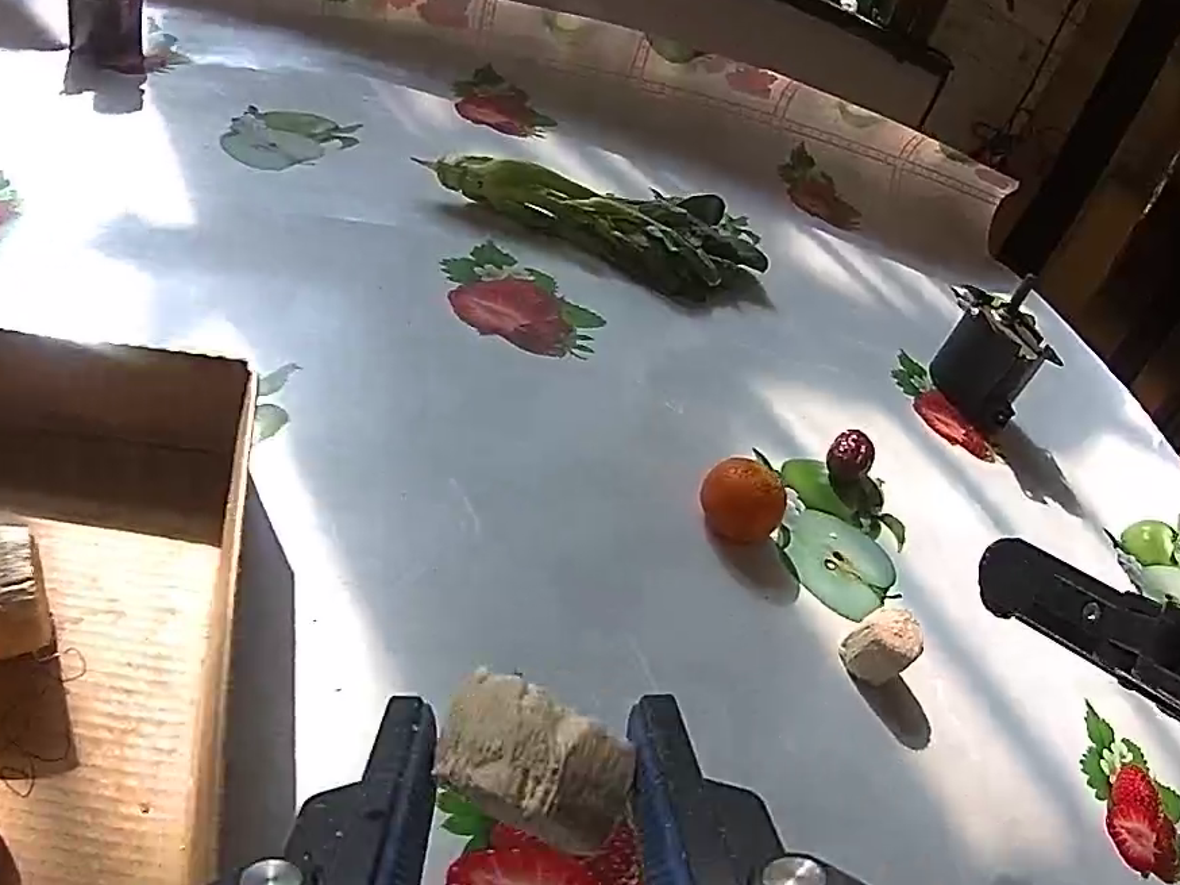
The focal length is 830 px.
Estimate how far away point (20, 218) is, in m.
0.319
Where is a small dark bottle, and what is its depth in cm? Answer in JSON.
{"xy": [111, 3], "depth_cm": 43.7}
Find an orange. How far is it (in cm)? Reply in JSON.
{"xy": [740, 497], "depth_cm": 29.3}
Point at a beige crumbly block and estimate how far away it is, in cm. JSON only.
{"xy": [532, 778], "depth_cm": 10.4}
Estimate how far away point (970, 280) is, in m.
0.611
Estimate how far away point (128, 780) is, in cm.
17.9
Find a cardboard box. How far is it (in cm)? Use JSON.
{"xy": [232, 523], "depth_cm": 20.2}
